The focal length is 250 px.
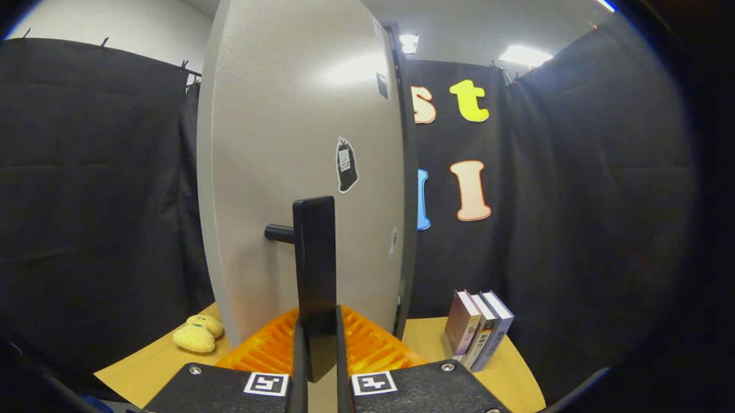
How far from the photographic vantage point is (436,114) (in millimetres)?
1083

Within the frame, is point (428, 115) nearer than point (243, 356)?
No

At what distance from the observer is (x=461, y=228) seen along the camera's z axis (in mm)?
1076

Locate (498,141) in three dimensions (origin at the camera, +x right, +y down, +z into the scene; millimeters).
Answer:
(642, -347, 1070)

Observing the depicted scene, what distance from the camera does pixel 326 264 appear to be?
0.425 feet

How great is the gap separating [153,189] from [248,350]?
44.86 inches

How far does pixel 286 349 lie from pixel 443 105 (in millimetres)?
1233

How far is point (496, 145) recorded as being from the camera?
3.511 feet

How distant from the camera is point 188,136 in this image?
3.160 ft

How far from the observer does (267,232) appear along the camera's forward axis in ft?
0.440

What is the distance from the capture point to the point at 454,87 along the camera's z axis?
107.9 centimetres

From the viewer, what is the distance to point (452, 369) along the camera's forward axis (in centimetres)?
6.8

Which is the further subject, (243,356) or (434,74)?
(434,74)

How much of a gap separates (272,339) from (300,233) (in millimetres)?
62

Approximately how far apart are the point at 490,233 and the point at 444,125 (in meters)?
0.593

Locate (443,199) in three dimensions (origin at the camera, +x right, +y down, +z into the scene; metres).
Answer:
(0.336, -0.031, 1.085)

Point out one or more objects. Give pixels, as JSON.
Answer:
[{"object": "wooden table", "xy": [149, 372]}, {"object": "tall light grey cabinet door", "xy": [296, 159]}, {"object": "small yellow plush toy", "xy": [199, 334]}]
